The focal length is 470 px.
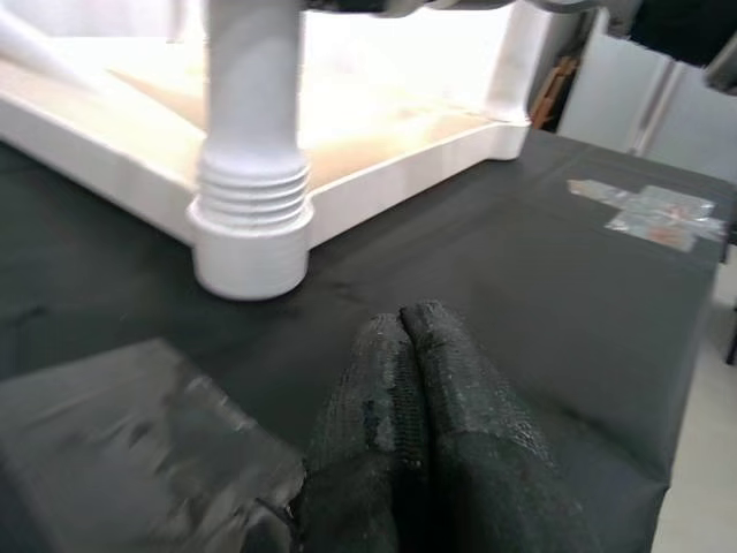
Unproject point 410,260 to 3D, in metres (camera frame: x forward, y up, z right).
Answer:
(0.291, 0.009, 0.024)

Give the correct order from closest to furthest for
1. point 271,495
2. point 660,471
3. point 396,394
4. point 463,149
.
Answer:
point 396,394 < point 271,495 < point 660,471 < point 463,149

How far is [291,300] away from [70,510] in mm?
125

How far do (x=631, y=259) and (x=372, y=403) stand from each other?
0.330 metres

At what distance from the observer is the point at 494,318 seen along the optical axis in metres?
0.251

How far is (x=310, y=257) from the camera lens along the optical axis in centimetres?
27.5

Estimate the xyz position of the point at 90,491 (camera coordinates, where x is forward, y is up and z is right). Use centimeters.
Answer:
(14.0, -6.5, -8.5)

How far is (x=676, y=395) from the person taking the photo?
0.215m

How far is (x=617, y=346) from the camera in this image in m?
0.243

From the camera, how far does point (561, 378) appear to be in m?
0.215

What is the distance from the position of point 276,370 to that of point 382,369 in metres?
0.131

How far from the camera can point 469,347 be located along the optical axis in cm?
7.7

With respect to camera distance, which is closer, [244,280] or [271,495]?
[271,495]

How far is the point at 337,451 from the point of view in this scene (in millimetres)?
63

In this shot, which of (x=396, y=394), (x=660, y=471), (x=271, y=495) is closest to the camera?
(x=396, y=394)

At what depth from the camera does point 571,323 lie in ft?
0.838

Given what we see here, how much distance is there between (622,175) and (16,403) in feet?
1.788

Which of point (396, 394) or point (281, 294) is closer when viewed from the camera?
point (396, 394)

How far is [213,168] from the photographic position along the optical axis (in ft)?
0.662

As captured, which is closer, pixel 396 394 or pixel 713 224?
pixel 396 394

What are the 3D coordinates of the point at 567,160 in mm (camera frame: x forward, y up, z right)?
(523, 130, 219)

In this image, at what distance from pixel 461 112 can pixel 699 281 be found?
0.286 m

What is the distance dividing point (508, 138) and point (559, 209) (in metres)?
0.109
